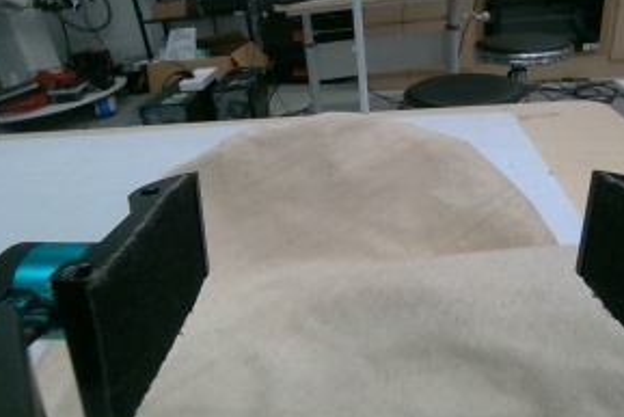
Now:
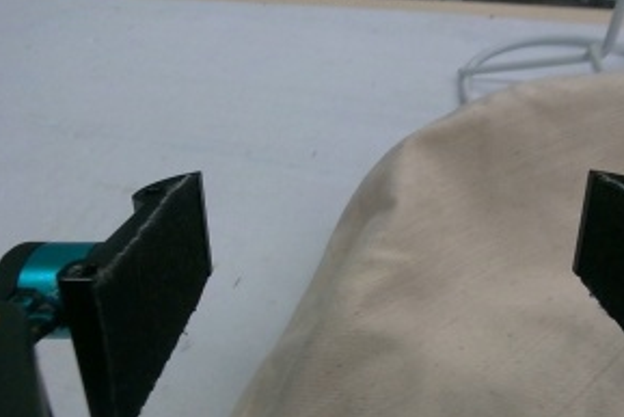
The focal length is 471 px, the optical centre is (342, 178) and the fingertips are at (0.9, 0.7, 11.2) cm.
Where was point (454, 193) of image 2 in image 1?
[208, 209]
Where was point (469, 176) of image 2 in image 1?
[216, 196]
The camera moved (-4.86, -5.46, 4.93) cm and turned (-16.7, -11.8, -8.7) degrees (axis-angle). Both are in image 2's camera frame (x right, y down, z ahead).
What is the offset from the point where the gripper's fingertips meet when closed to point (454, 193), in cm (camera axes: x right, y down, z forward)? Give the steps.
Match in image 1: (208, 209)
Lens distortion: small
With the camera's turn undone = (208, 209) rotated by (16.7, 11.8, 8.7) degrees = (314, 58)
Parallax in x = 314 - 454 = -140 px
Pixels from centre = 314 - 342 = -28 px
Depth = (focal length * move right - pixels from centre * move ahead) / parallax = (471 * (-4.86) - (-28) * 4.93) / (-140) = (-2289.06 - (-138.04)) / (-140) = -2151.02 / (-140) = 15.4 cm
Right of the camera = (x - centre x) * depth / focal length = (454 - 342) * 15.4 / 471 = 3.7 cm
Down from the camera = (y - centre y) * depth / focal length = (193 - 178) * 15.4 / 471 = 0.5 cm
From the fingertips = (right, down, depth) - fingertips = (3.7, 0.5, 15.4) - (0.9, 0.7, 11.2) = (2.8, -0.2, 4.2) cm
Between the fingers? no
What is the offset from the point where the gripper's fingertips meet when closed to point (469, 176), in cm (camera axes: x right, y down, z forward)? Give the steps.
Match in image 1: (216, 196)
Lens distortion: small
With the camera's turn undone = (216, 196) rotated by (16.7, 11.8, 8.7) degrees = (323, 46)
Parallax in x = 323 - 469 = -146 px
Pixels from centre = 323 - 342 = -19 px
Depth = (focal length * move right - pixels from centre * move ahead) / parallax = (471 * (-4.86) - (-19) * 4.93) / (-146) = (-2289.06 - (-93.67)) / (-146) = -2195.39 / (-146) = 15.0 cm
Right of the camera = (x - centre x) * depth / focal length = (469 - 342) * 15.0 / 471 = 4.0 cm
Down from the camera = (y - centre y) * depth / focal length = (176 - 178) * 15.0 / 471 = -0.1 cm
From the fingertips = (right, down, depth) - fingertips = (4.0, -0.1, 15.0) - (0.9, 0.7, 11.2) = (3.1, -0.8, 3.8) cm
Between the fingers? no
